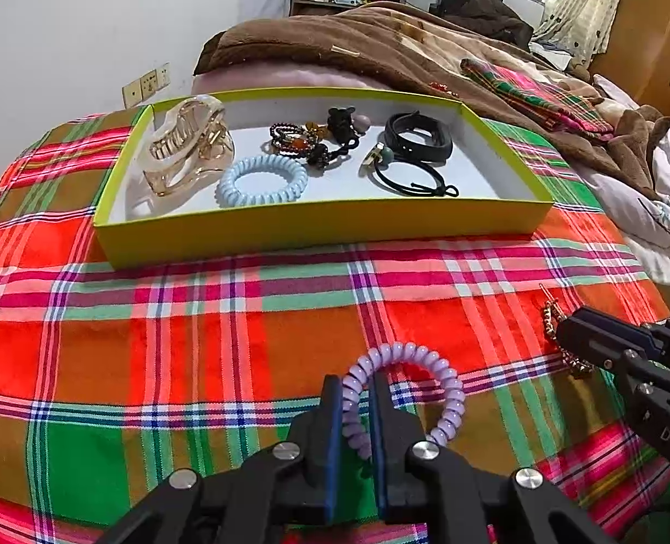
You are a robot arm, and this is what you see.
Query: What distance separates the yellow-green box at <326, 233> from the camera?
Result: The estimated depth of the yellow-green box at <326, 233> from the camera is 17.1 centimeters.
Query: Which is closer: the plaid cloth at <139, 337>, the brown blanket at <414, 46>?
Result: Of the two, the plaid cloth at <139, 337> and the brown blanket at <414, 46>, the one nearest the camera is the plaid cloth.
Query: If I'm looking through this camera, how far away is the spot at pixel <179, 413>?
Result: The z-distance from the camera to the spot at pixel <179, 413> is 11.6 centimeters.
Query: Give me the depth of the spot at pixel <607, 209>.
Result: In camera coordinates, the spot at pixel <607, 209> has a depth of 43.7 centimeters.
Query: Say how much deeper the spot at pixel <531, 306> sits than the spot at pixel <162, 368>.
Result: The offset in depth of the spot at pixel <531, 306> relative to the spot at pixel <162, 368> is 4.6 centimeters.
